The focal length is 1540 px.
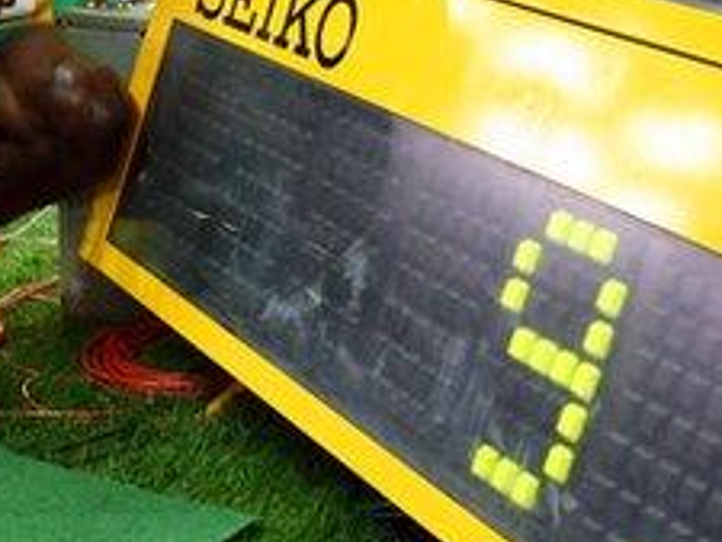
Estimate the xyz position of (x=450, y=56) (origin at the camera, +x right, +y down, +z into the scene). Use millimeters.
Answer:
(116, -280, 2006)

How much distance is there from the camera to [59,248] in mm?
3240

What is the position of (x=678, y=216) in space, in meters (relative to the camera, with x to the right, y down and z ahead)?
(0.33, -0.06, 1.61)

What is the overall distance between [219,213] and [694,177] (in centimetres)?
102

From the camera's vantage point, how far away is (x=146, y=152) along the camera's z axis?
2673 mm

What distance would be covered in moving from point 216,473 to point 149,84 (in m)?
0.71

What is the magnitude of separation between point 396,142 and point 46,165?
0.89 meters

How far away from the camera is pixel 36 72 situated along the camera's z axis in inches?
110

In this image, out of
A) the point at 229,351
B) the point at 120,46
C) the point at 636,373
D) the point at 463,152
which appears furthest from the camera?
the point at 120,46

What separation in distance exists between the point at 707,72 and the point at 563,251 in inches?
11.0

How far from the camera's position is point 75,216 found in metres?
2.88

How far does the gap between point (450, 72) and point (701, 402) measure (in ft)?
2.09

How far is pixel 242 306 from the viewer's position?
2331 millimetres

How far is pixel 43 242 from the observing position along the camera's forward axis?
3.53m

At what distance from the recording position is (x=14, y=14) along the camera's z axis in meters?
2.98

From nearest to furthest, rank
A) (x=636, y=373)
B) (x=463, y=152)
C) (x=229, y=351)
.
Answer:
1. (x=636, y=373)
2. (x=463, y=152)
3. (x=229, y=351)

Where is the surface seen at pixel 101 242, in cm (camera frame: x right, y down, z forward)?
(-44, -5, 274)

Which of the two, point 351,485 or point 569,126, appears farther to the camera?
point 351,485

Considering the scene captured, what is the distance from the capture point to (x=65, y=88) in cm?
271

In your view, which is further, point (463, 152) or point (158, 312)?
point (158, 312)

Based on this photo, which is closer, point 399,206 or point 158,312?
point 399,206

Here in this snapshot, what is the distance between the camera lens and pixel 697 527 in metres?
1.53

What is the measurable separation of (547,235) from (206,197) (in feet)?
2.75
